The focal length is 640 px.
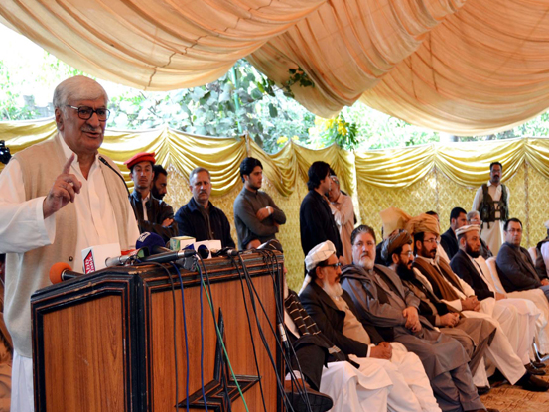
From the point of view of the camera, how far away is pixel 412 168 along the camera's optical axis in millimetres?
11469

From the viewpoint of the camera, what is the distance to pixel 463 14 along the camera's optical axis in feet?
21.0

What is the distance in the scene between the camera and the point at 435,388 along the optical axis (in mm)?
4423

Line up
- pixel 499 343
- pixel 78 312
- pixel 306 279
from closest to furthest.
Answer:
1. pixel 78 312
2. pixel 306 279
3. pixel 499 343

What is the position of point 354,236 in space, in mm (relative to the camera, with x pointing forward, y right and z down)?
(4906, 613, 235)

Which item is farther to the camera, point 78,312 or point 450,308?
point 450,308

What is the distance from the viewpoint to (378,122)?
52.8 feet

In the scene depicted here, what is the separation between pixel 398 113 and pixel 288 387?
4712 millimetres

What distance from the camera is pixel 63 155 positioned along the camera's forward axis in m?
2.10

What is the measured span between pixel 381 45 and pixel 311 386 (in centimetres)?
300

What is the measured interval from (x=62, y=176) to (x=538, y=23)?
602 cm

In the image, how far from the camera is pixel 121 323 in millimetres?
1434

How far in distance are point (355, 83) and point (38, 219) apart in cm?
424

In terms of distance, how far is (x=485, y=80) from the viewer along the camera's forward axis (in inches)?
268

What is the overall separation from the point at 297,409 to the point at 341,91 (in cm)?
347

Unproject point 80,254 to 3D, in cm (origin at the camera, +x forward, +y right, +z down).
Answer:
(203, -61, 15)

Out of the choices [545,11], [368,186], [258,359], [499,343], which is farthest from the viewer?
[368,186]

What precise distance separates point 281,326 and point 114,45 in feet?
6.17

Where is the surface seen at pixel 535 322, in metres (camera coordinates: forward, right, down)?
(6.04, 2.46, 1.09)

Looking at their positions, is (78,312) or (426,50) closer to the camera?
(78,312)

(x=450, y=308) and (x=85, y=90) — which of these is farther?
(x=450, y=308)

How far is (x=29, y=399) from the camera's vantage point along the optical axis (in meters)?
1.93

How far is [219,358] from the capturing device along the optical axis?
168cm
